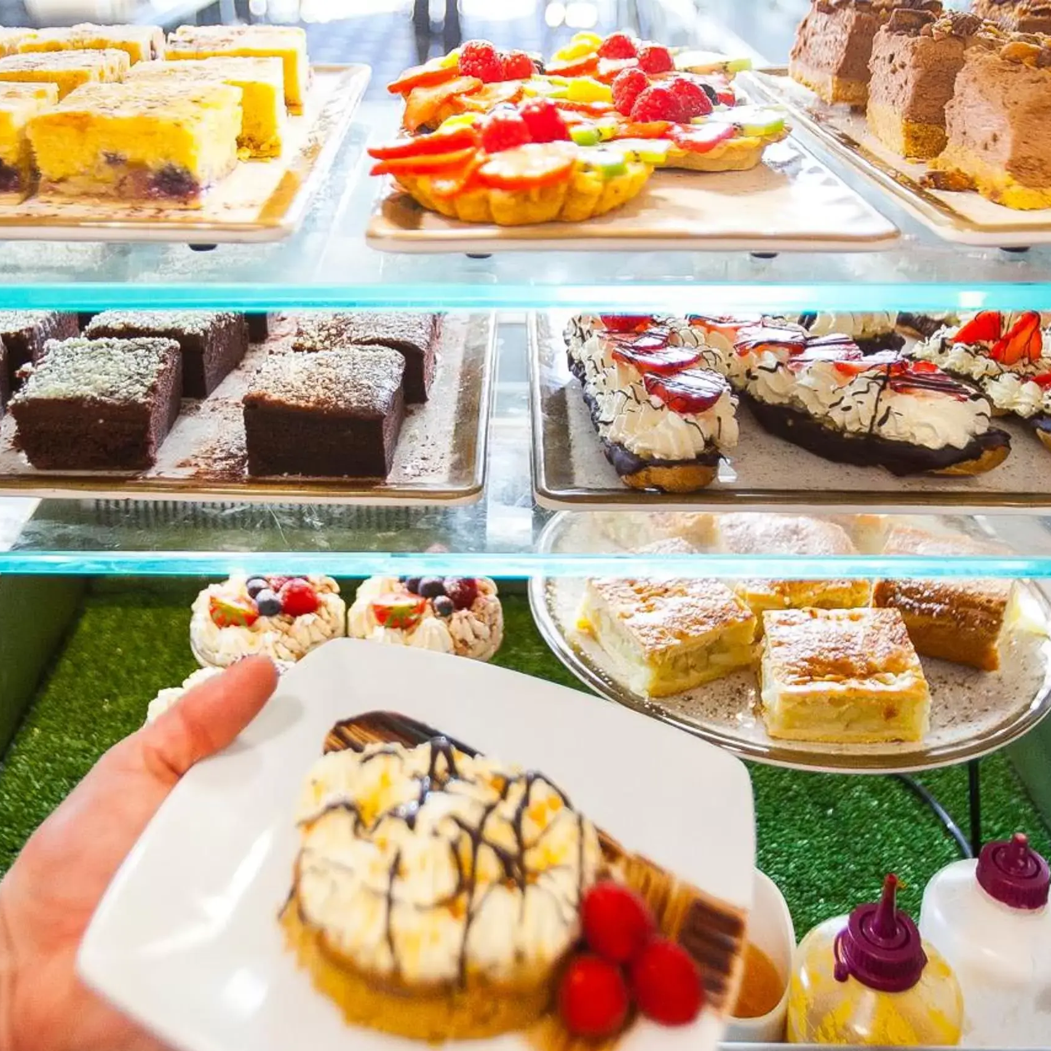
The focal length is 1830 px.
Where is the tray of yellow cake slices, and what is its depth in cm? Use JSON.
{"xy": [77, 159], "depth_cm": 91.5}
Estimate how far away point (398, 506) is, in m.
0.986
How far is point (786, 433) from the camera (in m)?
1.031
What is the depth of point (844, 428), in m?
0.999
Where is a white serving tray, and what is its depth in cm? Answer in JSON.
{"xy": [1026, 224], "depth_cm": 86.1}
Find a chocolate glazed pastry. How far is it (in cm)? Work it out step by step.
Position in the image: (880, 445)
Endpoints: (745, 404), (998, 464)
Size in the image = sqrt((998 - 745)**2 + (464 - 404)**2) = 260 px
Real size ~ 14.1 cm
Distance from the camera = focal length * real size / size in the image = 1830 * 14.1 / 260 = 99.2 cm
